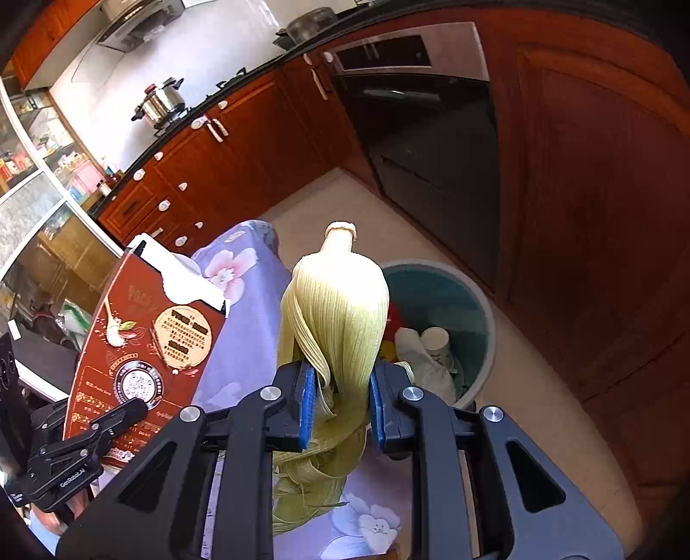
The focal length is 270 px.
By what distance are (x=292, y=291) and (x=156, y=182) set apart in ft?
4.524

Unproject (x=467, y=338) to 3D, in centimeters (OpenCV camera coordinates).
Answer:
(20.0, 9.7, 38.0)

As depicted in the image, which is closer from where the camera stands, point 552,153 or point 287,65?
point 552,153

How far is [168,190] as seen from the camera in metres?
1.078

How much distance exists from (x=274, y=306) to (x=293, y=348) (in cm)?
29.1

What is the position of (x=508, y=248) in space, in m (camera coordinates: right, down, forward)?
(0.319, -0.056, 0.435)

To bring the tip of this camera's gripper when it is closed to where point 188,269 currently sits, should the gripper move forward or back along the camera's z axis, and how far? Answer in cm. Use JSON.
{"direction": "forward", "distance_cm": 5.8}

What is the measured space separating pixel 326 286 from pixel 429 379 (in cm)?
40.7

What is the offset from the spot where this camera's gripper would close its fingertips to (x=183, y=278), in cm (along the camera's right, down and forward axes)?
(-12.5, -3.6, 5.1)

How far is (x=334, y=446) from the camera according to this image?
10.3cm

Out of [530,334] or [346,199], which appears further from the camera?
[346,199]

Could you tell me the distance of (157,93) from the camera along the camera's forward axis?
0.889 m

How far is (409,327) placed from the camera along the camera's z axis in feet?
1.544

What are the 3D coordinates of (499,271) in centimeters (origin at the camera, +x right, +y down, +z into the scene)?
(34.9, -1.3, 51.2)

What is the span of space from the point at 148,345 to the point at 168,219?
132.8 cm

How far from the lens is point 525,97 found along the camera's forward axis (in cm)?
19.6

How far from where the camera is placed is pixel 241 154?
1.142m

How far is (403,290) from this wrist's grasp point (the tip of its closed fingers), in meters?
0.291

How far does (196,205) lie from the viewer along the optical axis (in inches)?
47.33

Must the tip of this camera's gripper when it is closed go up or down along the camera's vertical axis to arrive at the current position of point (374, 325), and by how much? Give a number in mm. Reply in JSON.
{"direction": "up", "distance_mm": 19}

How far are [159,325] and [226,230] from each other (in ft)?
4.388

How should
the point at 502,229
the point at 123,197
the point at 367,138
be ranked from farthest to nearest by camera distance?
the point at 123,197 > the point at 367,138 > the point at 502,229

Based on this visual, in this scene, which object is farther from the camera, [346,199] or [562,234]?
[346,199]

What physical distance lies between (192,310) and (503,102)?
0.410 meters

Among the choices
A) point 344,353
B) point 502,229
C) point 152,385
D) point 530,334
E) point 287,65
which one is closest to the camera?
point 344,353

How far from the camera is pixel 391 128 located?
0.575 metres

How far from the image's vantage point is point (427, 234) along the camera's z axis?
826 millimetres
